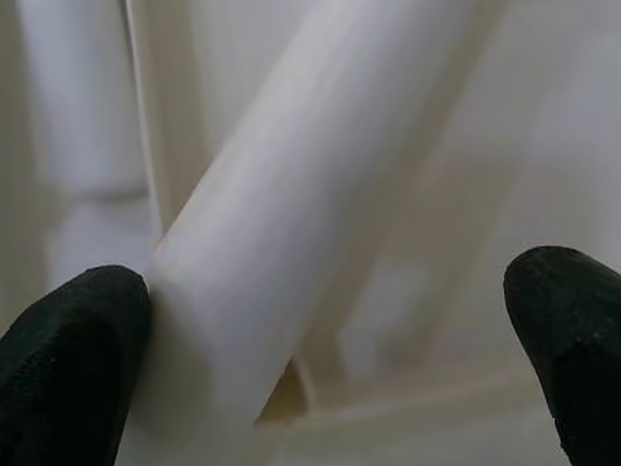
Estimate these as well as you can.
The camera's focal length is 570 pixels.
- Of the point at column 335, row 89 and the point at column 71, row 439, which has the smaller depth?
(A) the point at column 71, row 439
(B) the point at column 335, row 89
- (A)
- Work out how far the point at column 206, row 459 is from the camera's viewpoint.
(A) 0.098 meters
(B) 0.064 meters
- (A)
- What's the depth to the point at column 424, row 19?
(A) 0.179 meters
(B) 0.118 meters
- (B)
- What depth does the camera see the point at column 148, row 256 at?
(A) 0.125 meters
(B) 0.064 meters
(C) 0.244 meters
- (A)
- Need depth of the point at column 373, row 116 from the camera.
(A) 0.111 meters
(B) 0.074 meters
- (A)
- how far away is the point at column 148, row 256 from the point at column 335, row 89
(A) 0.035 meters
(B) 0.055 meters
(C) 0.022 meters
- (B)
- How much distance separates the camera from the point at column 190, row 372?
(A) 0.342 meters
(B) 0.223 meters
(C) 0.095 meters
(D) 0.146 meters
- (C)
